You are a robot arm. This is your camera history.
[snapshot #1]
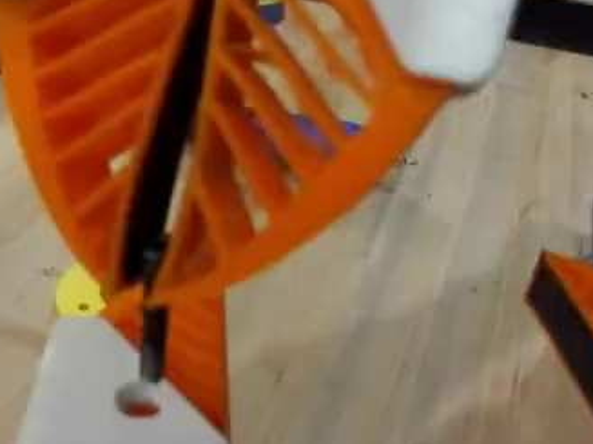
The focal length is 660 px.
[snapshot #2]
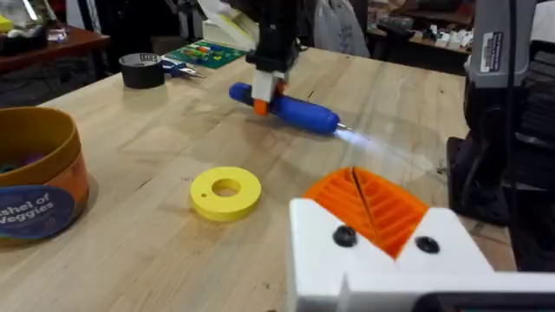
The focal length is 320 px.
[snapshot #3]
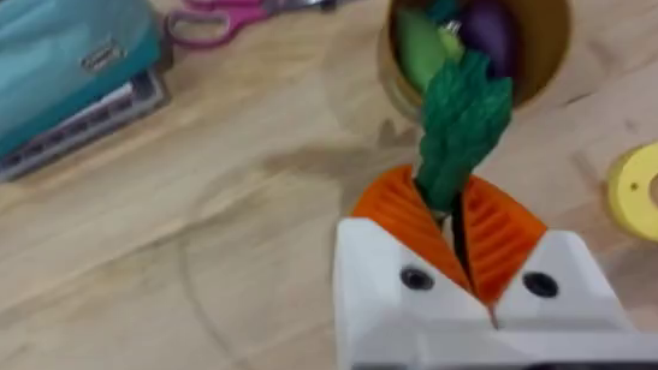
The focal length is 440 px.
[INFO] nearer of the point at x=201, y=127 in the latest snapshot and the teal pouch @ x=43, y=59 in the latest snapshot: the teal pouch @ x=43, y=59 in the latest snapshot
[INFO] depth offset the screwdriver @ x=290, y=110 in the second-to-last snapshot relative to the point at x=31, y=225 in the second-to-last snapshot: 23.7 centimetres
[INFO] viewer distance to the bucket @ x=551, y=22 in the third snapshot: 35.4 centimetres
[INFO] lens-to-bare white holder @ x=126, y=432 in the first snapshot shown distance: 11.3 centimetres
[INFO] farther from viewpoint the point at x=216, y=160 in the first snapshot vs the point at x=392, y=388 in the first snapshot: the point at x=392, y=388 in the first snapshot
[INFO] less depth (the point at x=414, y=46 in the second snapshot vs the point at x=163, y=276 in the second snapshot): the point at x=163, y=276 in the second snapshot
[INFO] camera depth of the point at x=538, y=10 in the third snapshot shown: 36.4 centimetres
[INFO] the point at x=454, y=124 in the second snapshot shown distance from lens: 62.0 centimetres
